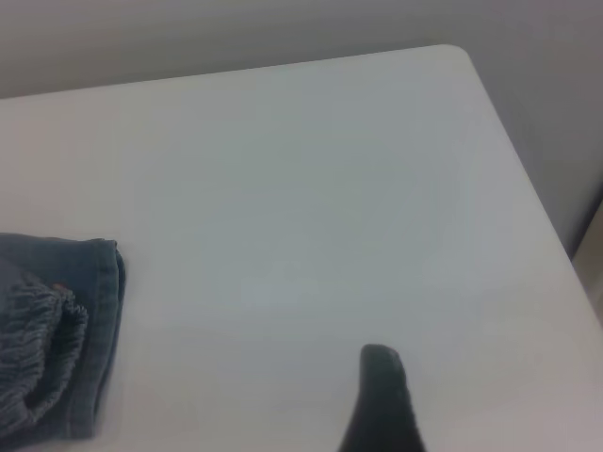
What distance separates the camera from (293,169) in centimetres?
59.4

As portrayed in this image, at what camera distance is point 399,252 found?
517mm

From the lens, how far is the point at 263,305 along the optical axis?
1.612 ft

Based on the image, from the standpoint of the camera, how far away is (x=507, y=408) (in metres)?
0.421

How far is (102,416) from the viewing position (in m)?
0.439

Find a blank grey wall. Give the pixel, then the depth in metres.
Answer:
(236,37), 0.735 metres

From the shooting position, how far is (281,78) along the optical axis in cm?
70.0

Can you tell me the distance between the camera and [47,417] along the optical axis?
0.418 metres

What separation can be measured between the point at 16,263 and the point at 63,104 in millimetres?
251

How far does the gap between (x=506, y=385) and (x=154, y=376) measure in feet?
0.885

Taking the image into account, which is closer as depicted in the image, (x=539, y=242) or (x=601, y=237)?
(x=539, y=242)

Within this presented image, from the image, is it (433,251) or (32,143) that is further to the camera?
(32,143)

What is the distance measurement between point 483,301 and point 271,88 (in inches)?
14.20

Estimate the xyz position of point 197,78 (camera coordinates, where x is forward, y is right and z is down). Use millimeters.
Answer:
(713, -123, -190)

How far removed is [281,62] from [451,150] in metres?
0.286

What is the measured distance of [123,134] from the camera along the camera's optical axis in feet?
2.134

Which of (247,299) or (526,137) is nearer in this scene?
(247,299)

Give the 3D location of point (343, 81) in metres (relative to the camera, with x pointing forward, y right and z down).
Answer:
(0.686, 0.056, -0.179)
